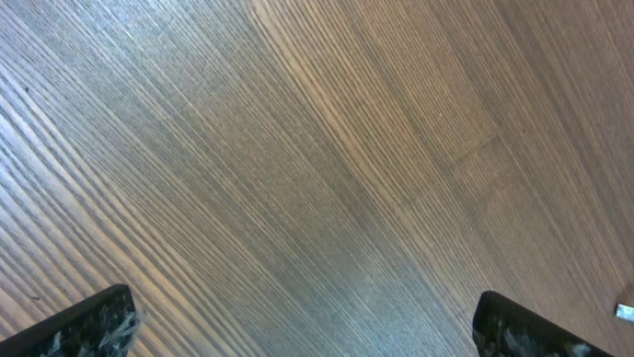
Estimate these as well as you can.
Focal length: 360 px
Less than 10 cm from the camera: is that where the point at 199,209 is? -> no
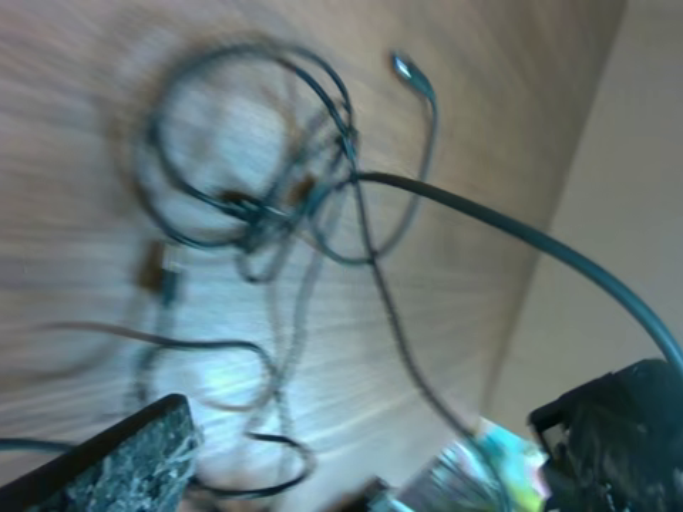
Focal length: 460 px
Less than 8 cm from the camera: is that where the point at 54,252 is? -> no
